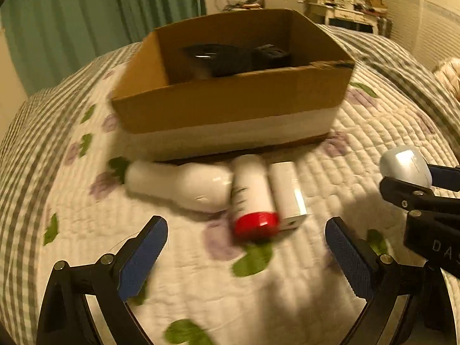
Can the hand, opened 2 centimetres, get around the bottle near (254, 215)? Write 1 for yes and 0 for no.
0
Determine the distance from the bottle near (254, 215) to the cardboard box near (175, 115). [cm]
about 10.4 centimetres
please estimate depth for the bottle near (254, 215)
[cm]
about 15.3 centimetres
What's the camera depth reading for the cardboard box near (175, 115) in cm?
about 14.9 centimetres
